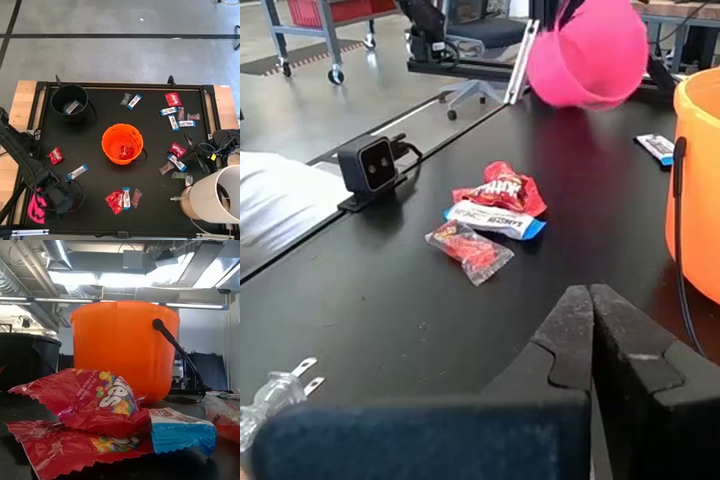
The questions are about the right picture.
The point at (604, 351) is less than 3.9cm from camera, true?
No.
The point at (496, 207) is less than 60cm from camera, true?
Yes.
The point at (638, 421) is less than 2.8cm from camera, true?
No.
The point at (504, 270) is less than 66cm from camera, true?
Yes.
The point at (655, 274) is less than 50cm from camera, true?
Yes.
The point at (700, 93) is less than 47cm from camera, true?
Yes.
